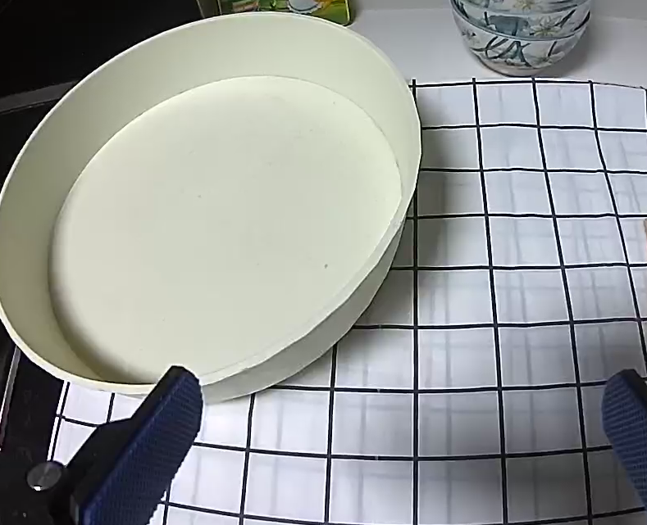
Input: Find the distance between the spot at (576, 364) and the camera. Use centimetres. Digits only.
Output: 26.2
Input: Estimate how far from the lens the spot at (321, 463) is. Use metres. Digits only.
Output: 0.263
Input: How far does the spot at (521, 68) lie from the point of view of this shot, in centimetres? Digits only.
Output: 35.9
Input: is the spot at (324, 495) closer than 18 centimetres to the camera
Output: Nope
